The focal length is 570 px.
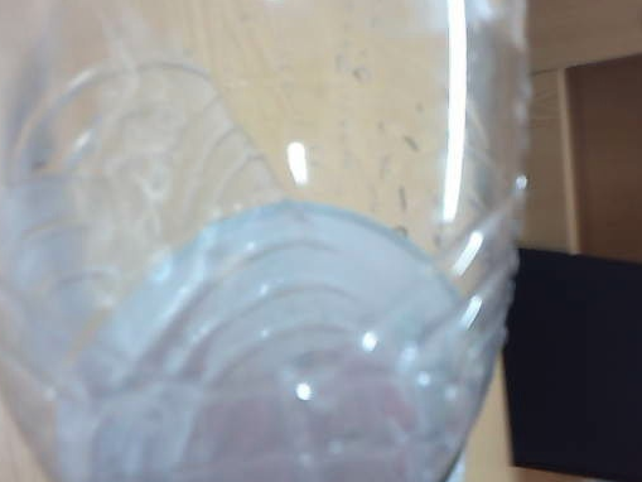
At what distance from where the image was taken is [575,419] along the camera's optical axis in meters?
1.038

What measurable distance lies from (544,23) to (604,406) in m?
0.772

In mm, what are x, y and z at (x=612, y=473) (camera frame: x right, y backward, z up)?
(525, -1008, -420)

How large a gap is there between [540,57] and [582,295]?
50.6 centimetres

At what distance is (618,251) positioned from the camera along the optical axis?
4.943 ft

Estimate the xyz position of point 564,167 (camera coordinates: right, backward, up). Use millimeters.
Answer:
(524, -1214, 159)

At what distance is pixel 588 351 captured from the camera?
1055 millimetres

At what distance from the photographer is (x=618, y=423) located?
3.340 feet

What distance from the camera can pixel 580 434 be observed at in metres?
1.030

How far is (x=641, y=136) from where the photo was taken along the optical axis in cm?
142.5

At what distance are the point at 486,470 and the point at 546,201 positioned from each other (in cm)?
72.3

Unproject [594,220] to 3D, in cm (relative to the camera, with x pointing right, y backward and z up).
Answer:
(73.9, -151.9, 5.6)

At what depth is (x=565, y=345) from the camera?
3.501ft

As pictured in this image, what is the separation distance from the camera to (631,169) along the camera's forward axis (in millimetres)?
1453

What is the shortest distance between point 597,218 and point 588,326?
55.3cm

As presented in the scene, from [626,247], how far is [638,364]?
1.825 feet

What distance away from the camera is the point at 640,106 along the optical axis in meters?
1.410
